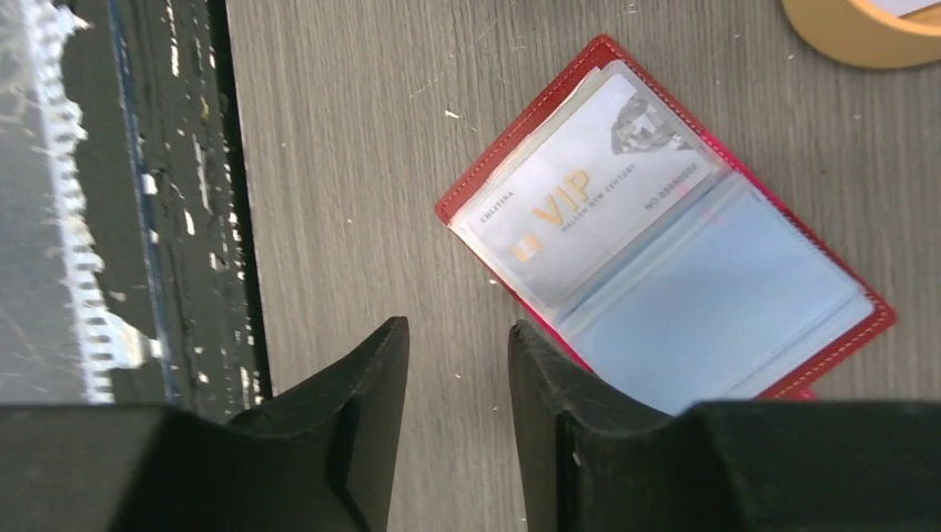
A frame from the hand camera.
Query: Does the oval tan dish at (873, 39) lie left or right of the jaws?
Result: right
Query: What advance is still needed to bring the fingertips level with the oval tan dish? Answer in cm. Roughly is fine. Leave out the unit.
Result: 7
